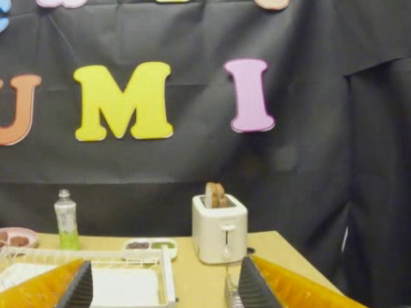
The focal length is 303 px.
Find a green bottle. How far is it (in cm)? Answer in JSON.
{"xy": [66, 221], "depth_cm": 80.3}
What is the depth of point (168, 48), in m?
1.052
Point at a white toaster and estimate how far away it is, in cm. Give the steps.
Location: (218, 227)
Opposite edges: (192, 229), (247, 229)
Size in the image = 247 - 192 = 55 px
Actual size ≈ 14.0 cm
Distance = focal length · actual size / size in the image = 303 · 14.0 / 55 = 77.1 cm
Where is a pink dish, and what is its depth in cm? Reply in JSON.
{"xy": [7, 238], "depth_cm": 82.4}
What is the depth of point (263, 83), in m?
1.058
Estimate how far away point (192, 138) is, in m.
1.059
